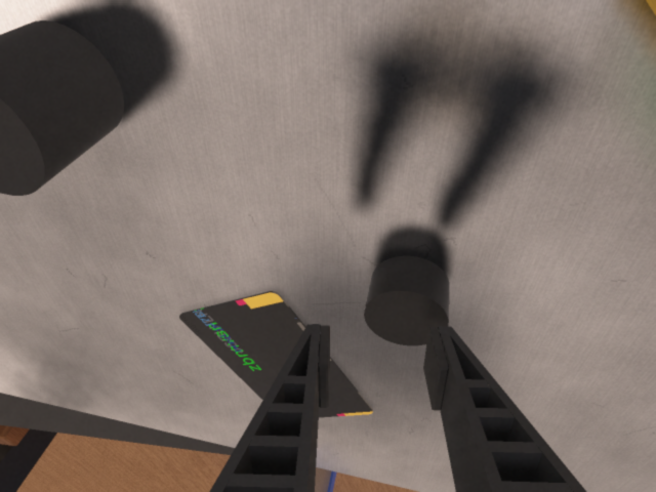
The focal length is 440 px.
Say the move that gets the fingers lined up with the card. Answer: Roughly 4.2 cm to the left and 5.0 cm down.
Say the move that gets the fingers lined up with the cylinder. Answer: Roughly 7.7 cm to the left and 6.1 cm up.
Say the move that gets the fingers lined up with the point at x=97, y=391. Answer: Roughly 15.4 cm to the left and 12.5 cm down.
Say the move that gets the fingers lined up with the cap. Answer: Roughly 0.9 cm to the right and 0.5 cm up.
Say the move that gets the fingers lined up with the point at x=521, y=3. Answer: Roughly 2.5 cm to the right and 8.1 cm up.
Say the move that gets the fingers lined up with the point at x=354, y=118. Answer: Roughly 0.8 cm to the left and 5.5 cm up.
